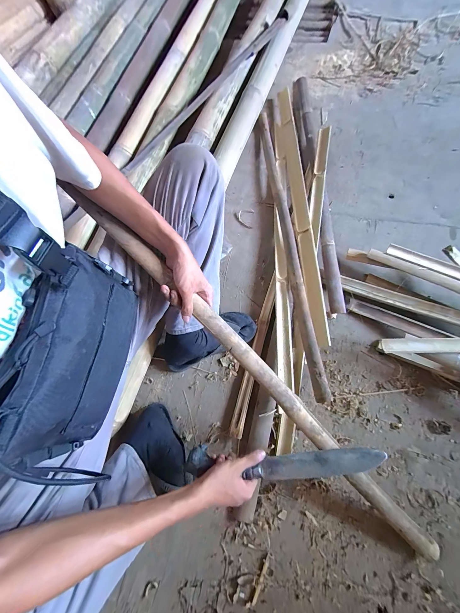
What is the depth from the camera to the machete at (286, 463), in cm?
42.7
